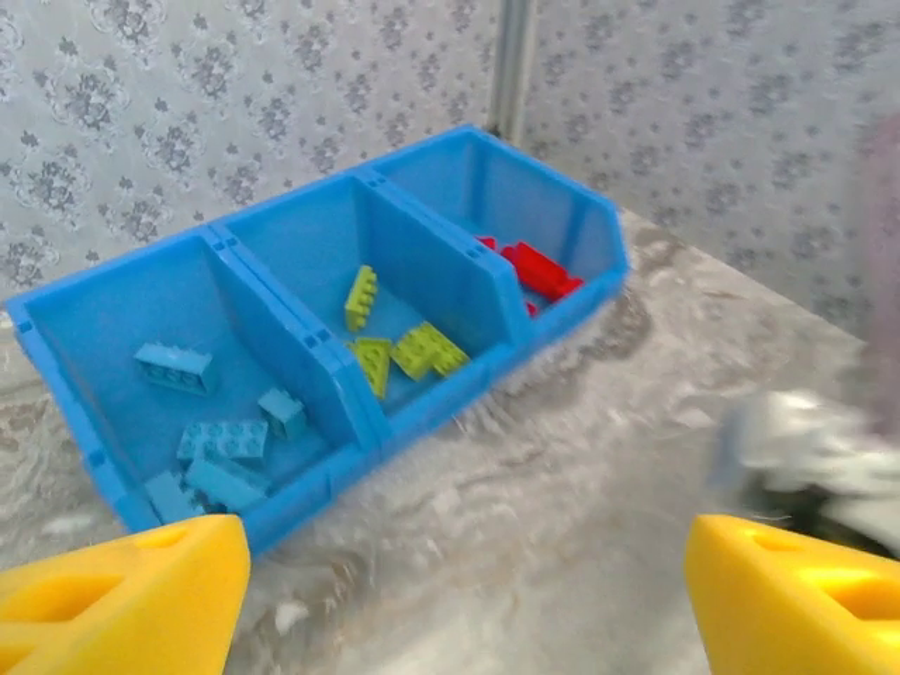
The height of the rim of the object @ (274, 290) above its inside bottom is 4 inches.
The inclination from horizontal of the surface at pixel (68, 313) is 85°.
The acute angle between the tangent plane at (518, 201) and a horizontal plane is 89°.
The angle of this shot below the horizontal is 47°.
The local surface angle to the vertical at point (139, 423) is 89°.
